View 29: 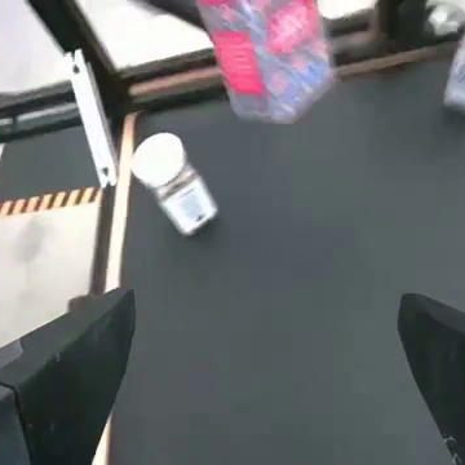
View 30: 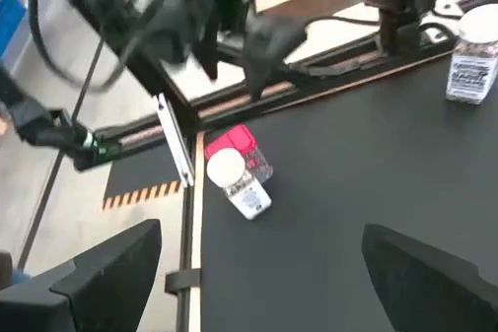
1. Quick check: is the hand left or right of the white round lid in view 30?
left
